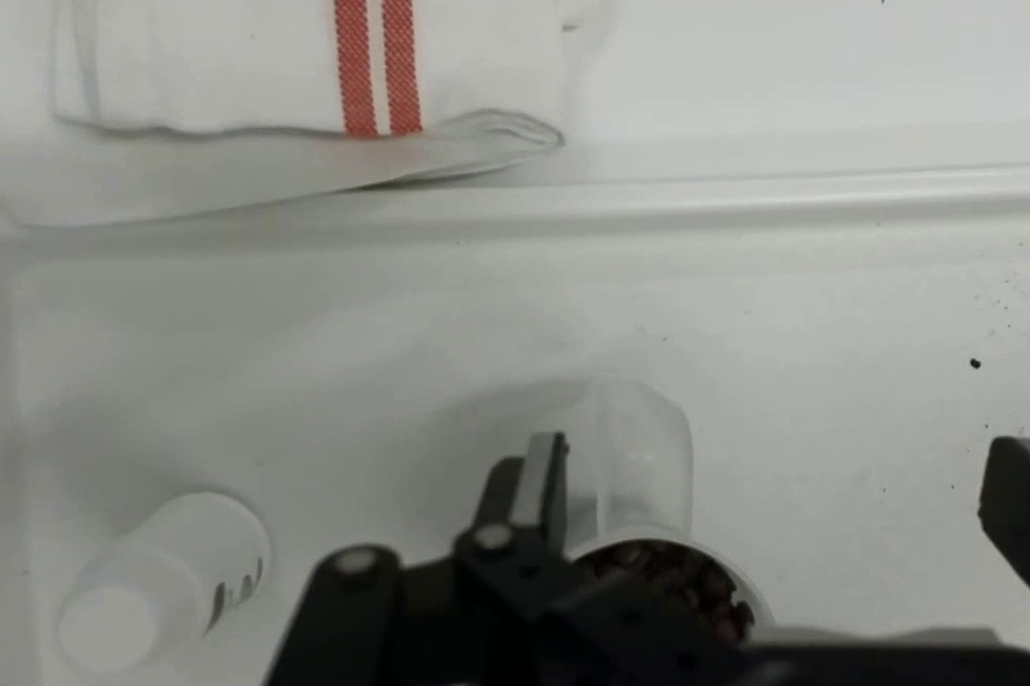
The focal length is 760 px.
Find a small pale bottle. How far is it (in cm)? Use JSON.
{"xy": [169, 583], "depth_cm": 22.0}
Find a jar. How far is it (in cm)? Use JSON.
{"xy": [691, 583], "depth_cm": 22.7}
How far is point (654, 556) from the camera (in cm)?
22.8
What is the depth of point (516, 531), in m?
0.117
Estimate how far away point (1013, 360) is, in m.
0.312
